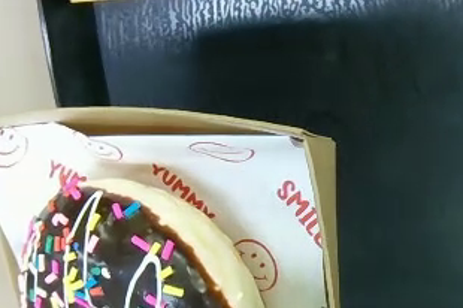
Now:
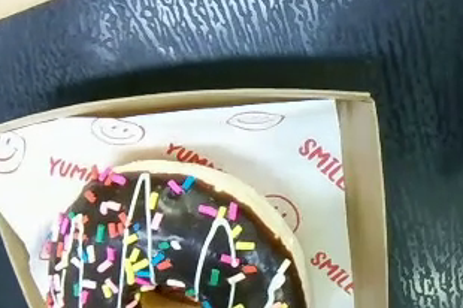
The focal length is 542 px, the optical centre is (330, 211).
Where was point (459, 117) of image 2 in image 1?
out of view
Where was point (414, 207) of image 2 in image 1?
out of view
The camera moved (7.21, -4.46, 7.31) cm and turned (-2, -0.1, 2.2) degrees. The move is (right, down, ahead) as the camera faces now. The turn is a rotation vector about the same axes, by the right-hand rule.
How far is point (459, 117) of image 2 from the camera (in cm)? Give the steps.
Match in image 1: out of view, so can't triangulate
Depth ≈ 17.6 cm
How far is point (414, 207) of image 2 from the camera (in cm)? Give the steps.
Match in image 1: out of view, so can't triangulate
Depth ≈ 19.3 cm
